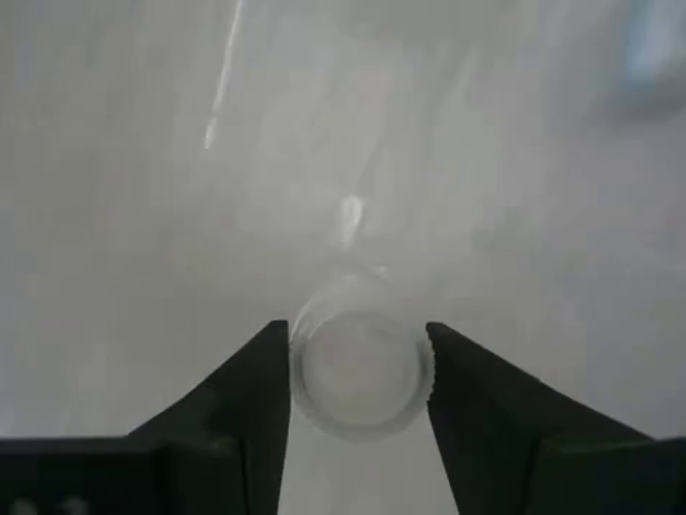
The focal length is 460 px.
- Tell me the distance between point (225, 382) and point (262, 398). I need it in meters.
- approximately 0.007 m
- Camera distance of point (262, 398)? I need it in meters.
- approximately 0.070 m
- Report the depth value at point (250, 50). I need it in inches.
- approximately 7.3 in
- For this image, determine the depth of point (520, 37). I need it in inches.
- approximately 7.9 in
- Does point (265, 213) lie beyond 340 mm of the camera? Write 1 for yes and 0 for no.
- 0
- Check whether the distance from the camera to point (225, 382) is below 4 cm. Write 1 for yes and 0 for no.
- 0
